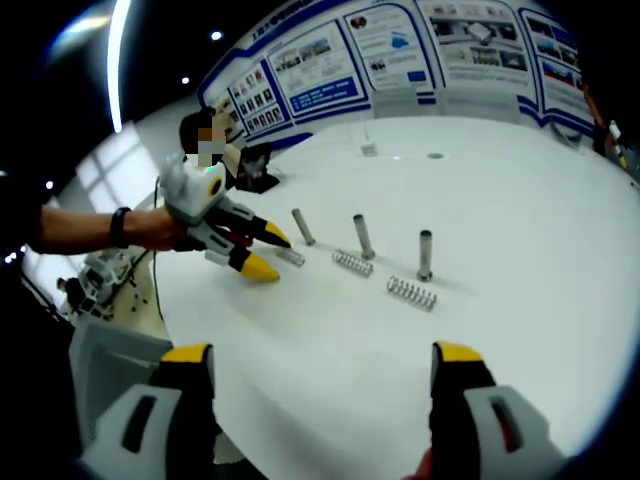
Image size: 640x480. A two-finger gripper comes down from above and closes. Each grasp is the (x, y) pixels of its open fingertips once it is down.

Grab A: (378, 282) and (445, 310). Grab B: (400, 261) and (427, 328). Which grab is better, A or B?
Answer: A

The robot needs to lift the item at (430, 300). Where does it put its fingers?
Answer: [[385, 277], [441, 308]]

